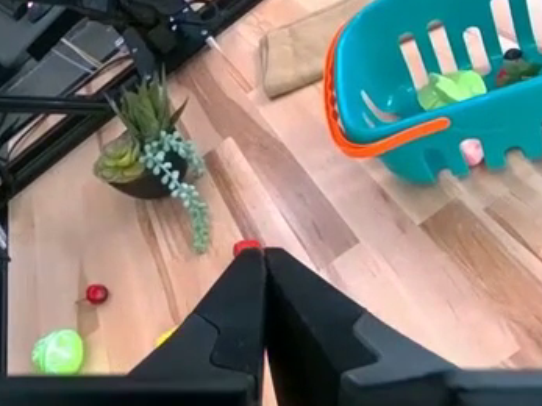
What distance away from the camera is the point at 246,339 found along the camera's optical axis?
0.067 meters

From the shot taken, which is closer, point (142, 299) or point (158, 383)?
point (158, 383)

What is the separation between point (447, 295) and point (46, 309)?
442mm

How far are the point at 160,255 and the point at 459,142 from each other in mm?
319

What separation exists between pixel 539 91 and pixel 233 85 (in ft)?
1.321

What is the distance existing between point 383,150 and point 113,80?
549 mm

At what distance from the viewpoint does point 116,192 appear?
0.642 m

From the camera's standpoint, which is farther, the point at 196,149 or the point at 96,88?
the point at 96,88

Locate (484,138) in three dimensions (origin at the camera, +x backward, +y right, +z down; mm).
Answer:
(-368, 148, -46)

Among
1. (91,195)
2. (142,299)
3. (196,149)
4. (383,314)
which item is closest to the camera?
(383,314)

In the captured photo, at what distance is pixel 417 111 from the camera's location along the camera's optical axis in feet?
1.583

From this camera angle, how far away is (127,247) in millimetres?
573

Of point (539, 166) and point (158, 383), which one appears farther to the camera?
point (539, 166)

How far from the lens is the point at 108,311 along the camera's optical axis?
0.528 metres

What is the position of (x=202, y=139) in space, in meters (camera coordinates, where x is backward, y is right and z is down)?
(-0.617, -0.085, -0.078)

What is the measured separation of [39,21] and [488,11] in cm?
92.7

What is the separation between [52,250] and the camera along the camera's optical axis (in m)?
0.639

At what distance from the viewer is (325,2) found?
2.159ft

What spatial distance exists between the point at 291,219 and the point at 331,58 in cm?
15.1

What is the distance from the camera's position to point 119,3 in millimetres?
667

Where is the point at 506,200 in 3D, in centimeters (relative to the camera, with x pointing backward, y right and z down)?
(-40.0, 17.6, -0.2)

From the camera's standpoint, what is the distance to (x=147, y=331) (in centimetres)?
48.9

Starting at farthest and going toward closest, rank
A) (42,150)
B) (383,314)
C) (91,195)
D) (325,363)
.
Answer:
(42,150) > (91,195) > (383,314) > (325,363)
